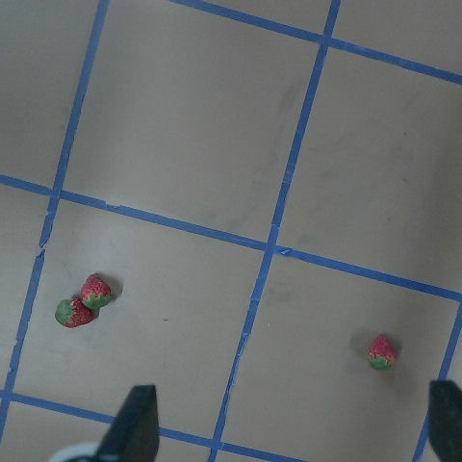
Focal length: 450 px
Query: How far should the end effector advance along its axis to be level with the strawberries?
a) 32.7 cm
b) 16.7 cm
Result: a
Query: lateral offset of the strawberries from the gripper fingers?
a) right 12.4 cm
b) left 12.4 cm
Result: a
